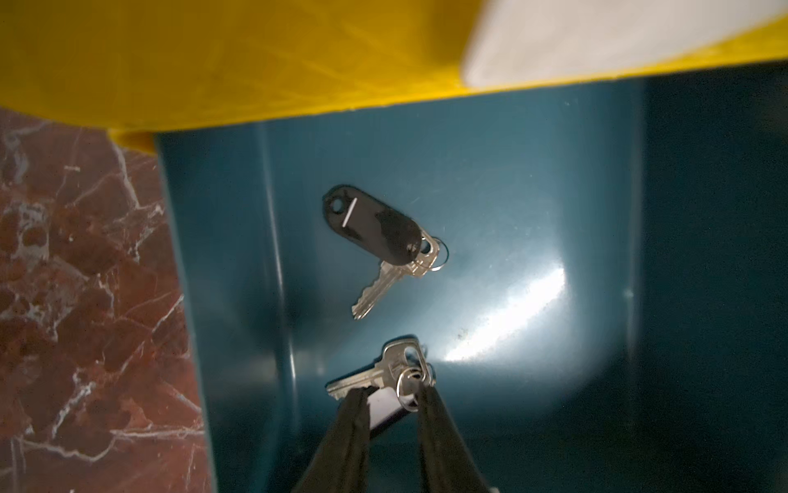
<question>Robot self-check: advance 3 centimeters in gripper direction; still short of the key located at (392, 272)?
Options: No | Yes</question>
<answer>Yes</answer>
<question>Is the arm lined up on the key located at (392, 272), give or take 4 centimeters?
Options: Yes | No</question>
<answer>Yes</answer>
